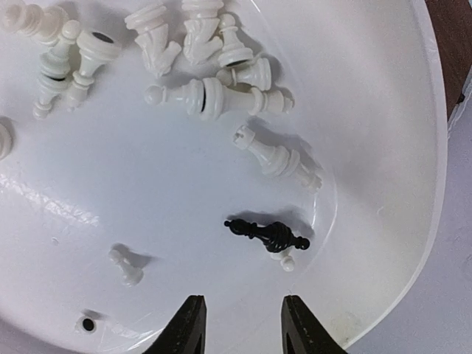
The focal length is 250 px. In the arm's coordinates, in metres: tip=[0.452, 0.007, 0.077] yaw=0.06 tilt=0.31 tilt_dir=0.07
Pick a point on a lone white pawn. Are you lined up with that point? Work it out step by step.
Lone white pawn: at (127, 268)
Going straight down, the gripper lands at: (212, 228)
Offset right in the picture ≈ -0.058 m
Offset up in the picture ≈ -0.022 m
Picture right, in the arm's axes = (cos(yaw), sin(yaw)) = (cos(0.06), sin(0.06)) = (0.998, 0.060)
Picture up, in the arm's axes = (-sin(yaw), cos(yaw)) = (-0.060, 0.998)
Move = offset right × picture right + offset up × picture up = -0.058 × (0.998, 0.060) + (-0.022) × (-0.060, 0.998) = (-0.057, -0.025) m
Target = tip + move = (0.452, 0.007) + (-0.057, -0.025) = (0.395, -0.018) m
Distance to move = √((-0.057)² + (-0.025)²) = 0.062 m
Lined up (within 0.02 m)? 0.062 ≥ 0.02, so no
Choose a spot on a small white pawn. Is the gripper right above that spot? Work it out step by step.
Small white pawn: at (285, 262)
Going straight down, the gripper lands at: (212, 228)
Offset right in the picture ≈ 0.049 m
Offset up in the picture ≈ -0.039 m
Picture right, in the arm's axes = (cos(yaw), sin(yaw)) = (cos(0.06), sin(0.06)) = (0.998, 0.060)
Picture up, in the arm's axes = (-sin(yaw), cos(yaw)) = (-0.060, 0.998)
Move = offset right × picture right + offset up × picture up = 0.049 × (0.998, 0.060) + (-0.039) × (-0.060, 0.998) = (0.051, -0.036) m
Target = tip + move = (0.452, 0.007) + (0.051, -0.036) = (0.503, -0.029) m
Distance to move = √(0.051² + (-0.036)²) = 0.062 m
Lined up (within 0.02 m)? 0.062 ≥ 0.02, so no
